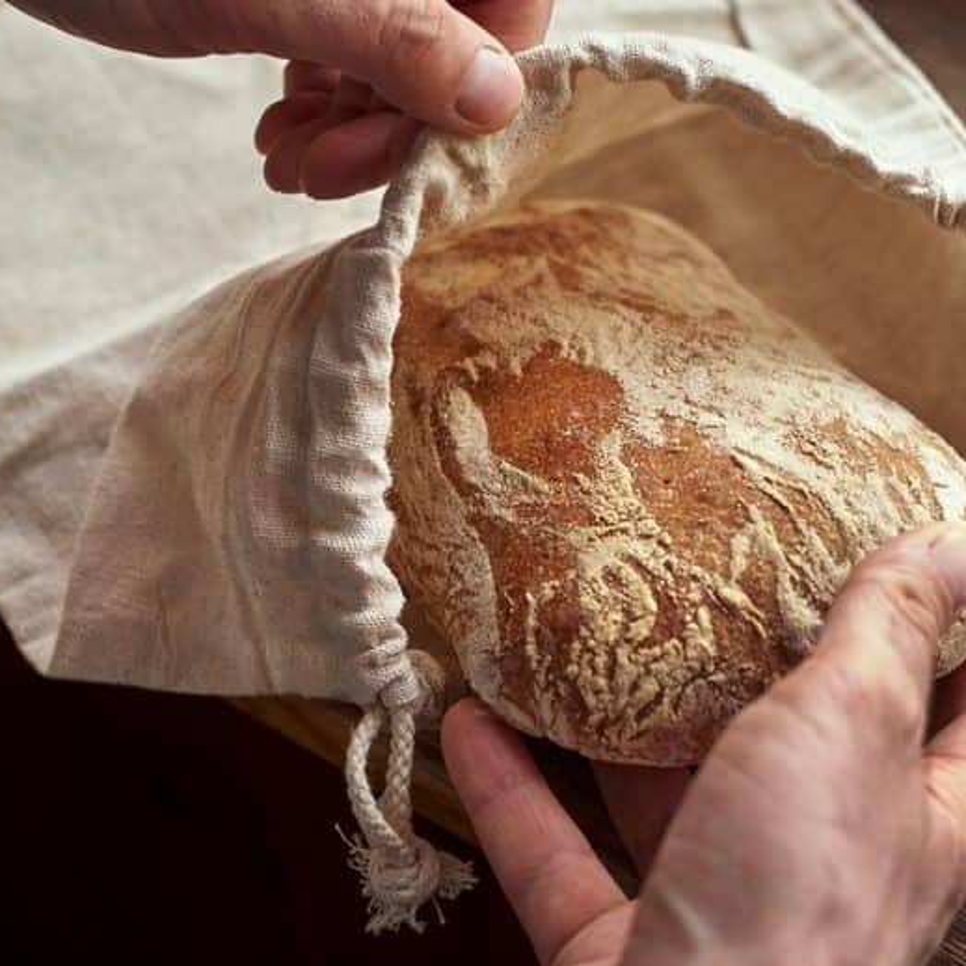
> How far does the camera sit from the loaf of bread?
roughly 77.2 centimeters
> Tell me the distance from the viewpoint to the spot at pixel (x=868, y=278).
roughly 88.2 centimeters
> please estimate depth for the spot at pixel (x=375, y=58)
roughly 76.7 centimeters
> Find the depth of the spot at pixel (x=198, y=352).
roughly 83.2 centimeters
> What's the depth of the spot at pixel (x=60, y=443) in this frame?
roughly 90.8 centimeters
> Measure the straight-line distance from the loaf of bread located at (x=637, y=481) to the spot at pixel (x=198, y=352).
roughly 14.2 centimeters
> Say how far the spot at pixel (x=868, y=278) is from the spot at pixel (x=60, y=443).
roughly 25.7 centimeters
